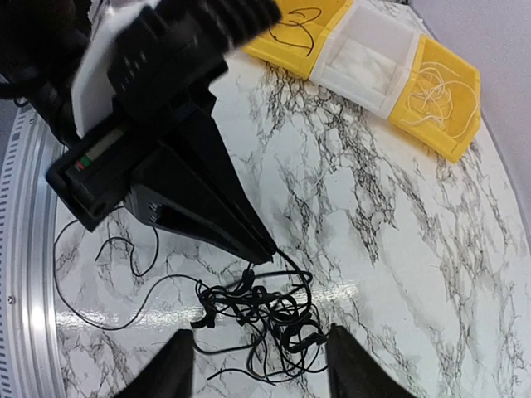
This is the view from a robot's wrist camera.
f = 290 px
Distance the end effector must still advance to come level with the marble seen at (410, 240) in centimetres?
20.2 cm

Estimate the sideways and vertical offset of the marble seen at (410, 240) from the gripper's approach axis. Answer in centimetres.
right 18.9 cm and down 10.1 cm

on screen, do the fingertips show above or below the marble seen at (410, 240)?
below

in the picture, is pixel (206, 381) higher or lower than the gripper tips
lower

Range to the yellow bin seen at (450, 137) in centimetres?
32.7 cm

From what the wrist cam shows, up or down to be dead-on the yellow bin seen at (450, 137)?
up

